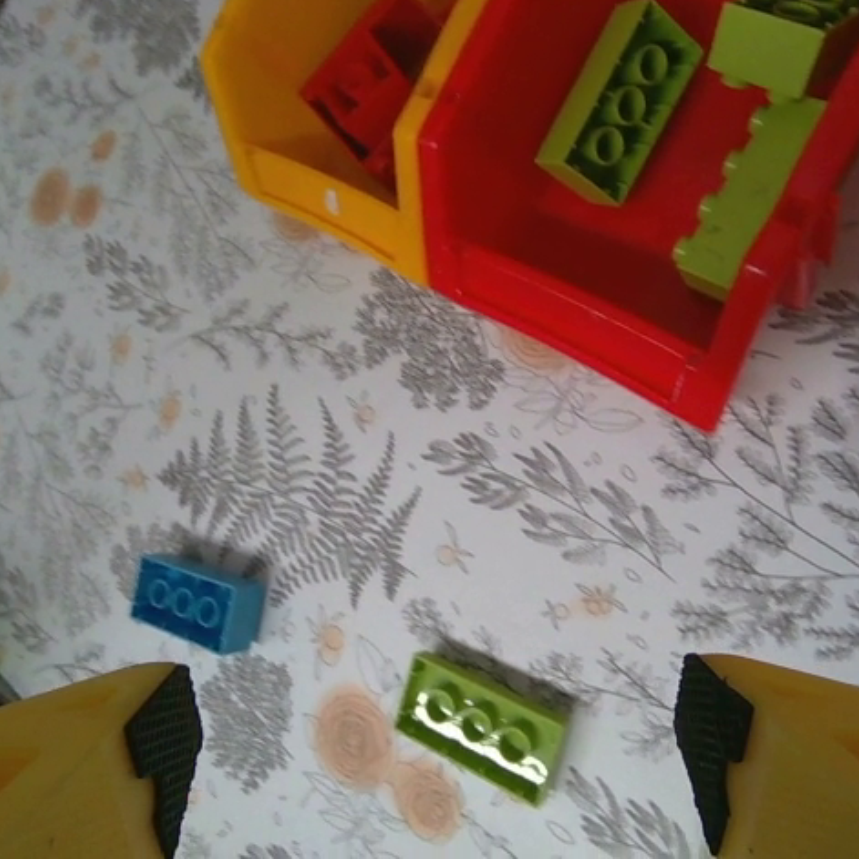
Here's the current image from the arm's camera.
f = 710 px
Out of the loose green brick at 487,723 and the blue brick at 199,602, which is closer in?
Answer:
the loose green brick
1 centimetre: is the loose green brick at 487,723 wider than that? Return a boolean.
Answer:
true
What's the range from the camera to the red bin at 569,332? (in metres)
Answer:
0.242 metres
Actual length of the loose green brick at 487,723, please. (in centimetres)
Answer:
6.6 centimetres
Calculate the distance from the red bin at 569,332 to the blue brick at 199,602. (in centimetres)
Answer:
20.7 centimetres
